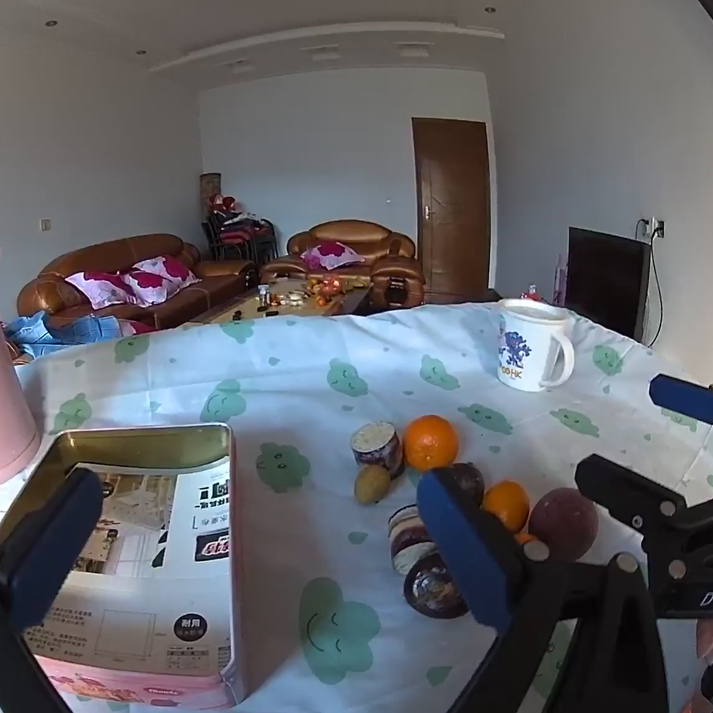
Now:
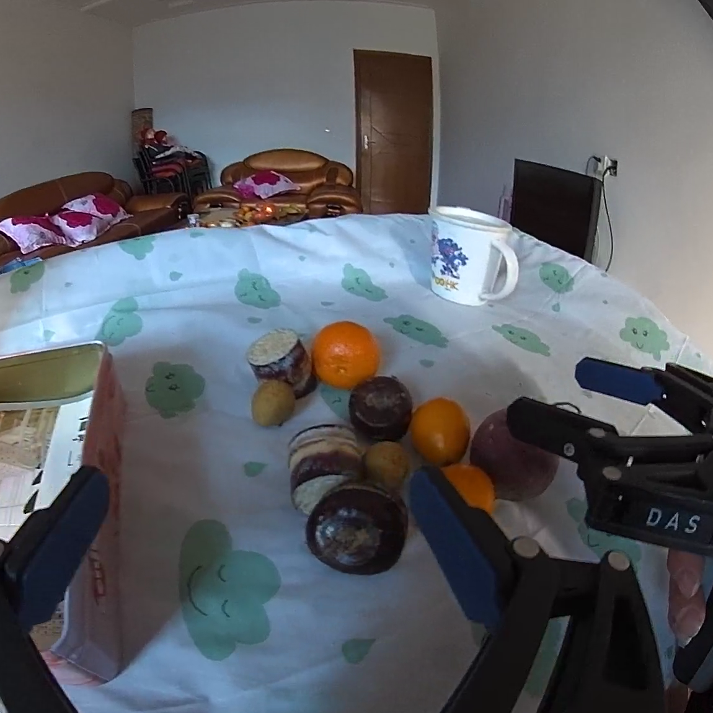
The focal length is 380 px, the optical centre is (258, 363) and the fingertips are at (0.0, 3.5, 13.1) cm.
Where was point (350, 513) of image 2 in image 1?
[441, 570]
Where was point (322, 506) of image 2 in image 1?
[418, 566]
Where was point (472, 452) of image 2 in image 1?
[530, 525]
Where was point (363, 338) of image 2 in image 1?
[445, 430]
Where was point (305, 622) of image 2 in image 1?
[399, 655]
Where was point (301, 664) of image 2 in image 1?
[394, 687]
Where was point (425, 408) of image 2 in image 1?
[494, 489]
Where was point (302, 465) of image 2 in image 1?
[402, 536]
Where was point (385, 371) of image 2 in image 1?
[462, 458]
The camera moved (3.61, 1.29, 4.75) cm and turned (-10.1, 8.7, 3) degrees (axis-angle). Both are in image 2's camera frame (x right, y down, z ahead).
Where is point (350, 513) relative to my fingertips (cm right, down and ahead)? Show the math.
Match in image 1: (441, 570)
Lens distortion: too large to triangulate
Depth ≈ 13.7 cm
Right of the camera ≈ 3.6 cm
Down from the camera ≈ 5.8 cm
Offset = (right, down, depth) - fingertips = (3.6, 5.8, 13.7) - (0.0, 3.5, 13.1) = (3.6, 2.3, 0.6) cm
Would the fingertips close on that exact spot? no
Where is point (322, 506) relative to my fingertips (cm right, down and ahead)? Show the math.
Match in image 1: (418, 566)
Lens distortion: too large to triangulate
Depth ≈ 14.4 cm
Right of the camera ≈ 2.6 cm
Down from the camera ≈ 5.8 cm
Offset = (right, down, depth) - fingertips = (2.6, 5.8, 14.4) - (0.0, 3.5, 13.1) = (2.6, 2.3, 1.3) cm
Would the fingertips close on that exact spot? no
